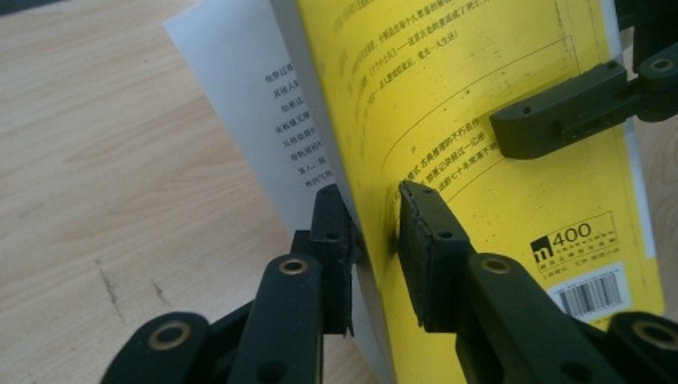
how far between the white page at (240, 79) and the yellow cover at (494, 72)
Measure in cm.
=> 9.8 cm
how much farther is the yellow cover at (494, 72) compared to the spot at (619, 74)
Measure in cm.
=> 2.2 cm
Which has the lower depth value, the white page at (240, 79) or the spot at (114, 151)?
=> the white page at (240, 79)
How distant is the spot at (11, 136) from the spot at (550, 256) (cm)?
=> 33.5 cm
